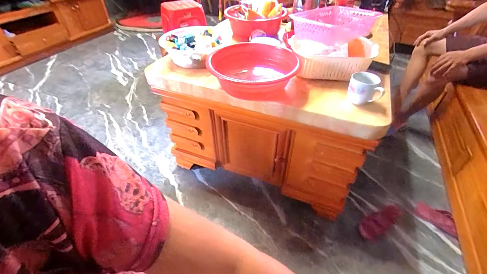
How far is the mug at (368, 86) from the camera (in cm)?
73.8
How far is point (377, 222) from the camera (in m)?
0.993
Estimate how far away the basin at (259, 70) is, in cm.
79.5
